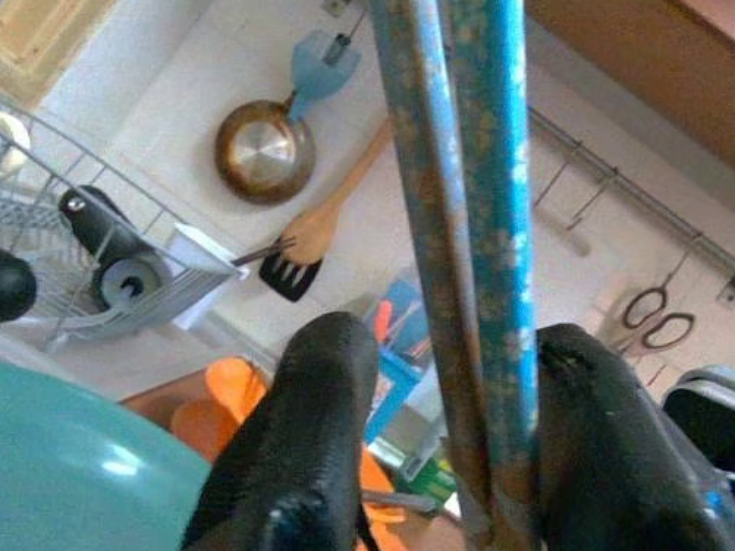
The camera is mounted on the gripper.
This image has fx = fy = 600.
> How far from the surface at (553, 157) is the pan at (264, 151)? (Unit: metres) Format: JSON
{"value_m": 0.393}
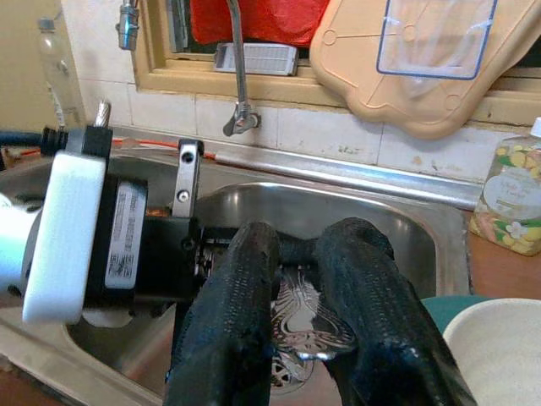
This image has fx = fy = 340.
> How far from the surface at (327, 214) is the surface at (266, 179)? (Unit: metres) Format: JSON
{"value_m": 0.119}
